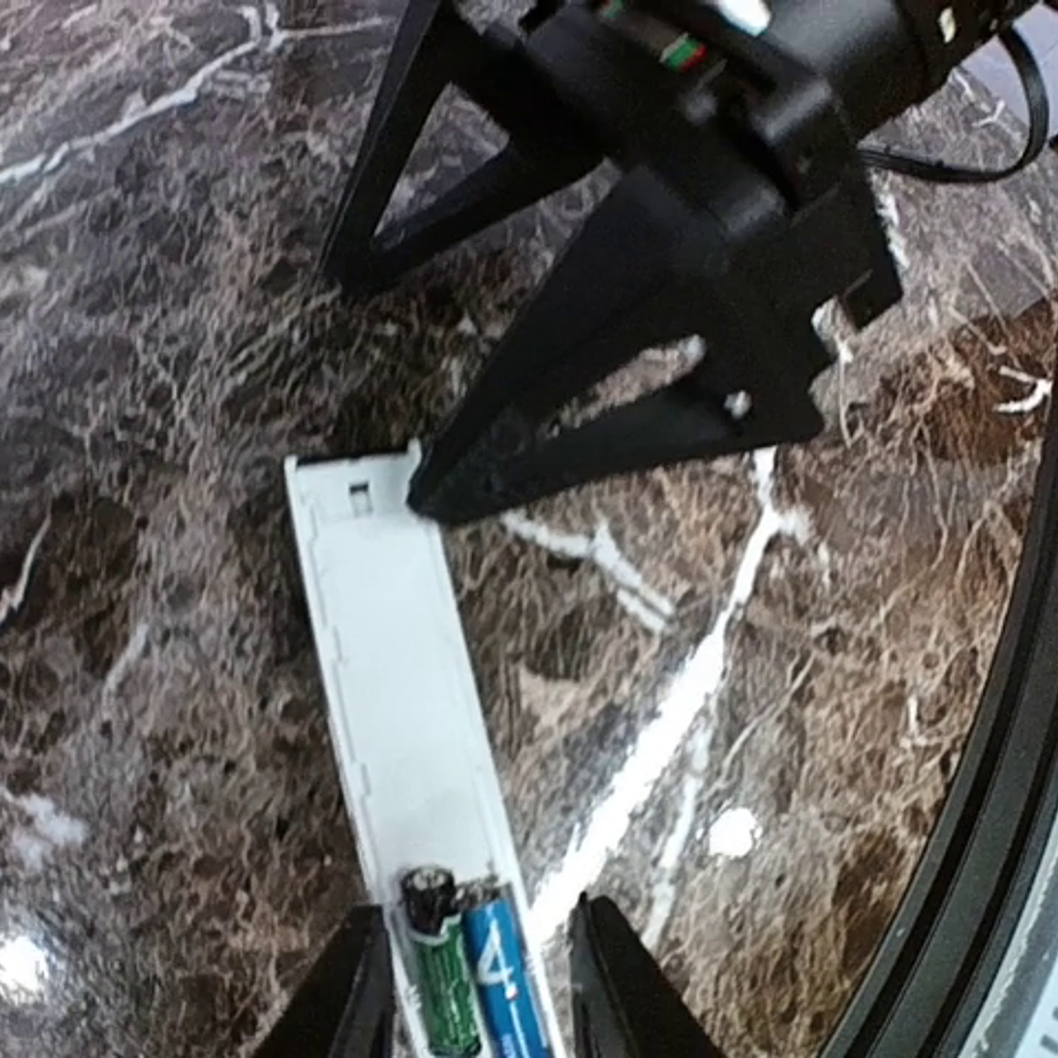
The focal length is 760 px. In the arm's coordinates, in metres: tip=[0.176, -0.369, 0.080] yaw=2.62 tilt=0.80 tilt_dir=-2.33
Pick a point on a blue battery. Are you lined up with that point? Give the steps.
Blue battery: at (488, 915)
Spot straight below the gripper: (435, 901)
Offset right in the picture: about 0.012 m
Offset up in the picture: about -0.005 m
Picture right, in the arm's axes = (cos(yaw), sin(yaw)) = (cos(2.62), sin(2.62)) = (-0.867, 0.498)
Picture up, in the arm's axes = (-sin(yaw), cos(yaw)) = (-0.498, -0.867)
Move = offset right * picture right + offset up * picture up = 0.012 * (-0.867, 0.498) + (-0.005) * (-0.498, -0.867) = (-0.008, 0.010) m
Target = tip + move = (0.176, -0.369) + (-0.008, 0.010) = (0.168, -0.359) m
Distance to move = sqrt((-0.008)^2 + 0.010^2) = 0.013 m
Lined up (within 0.02 m)? 0.013 < 0.02, so yes
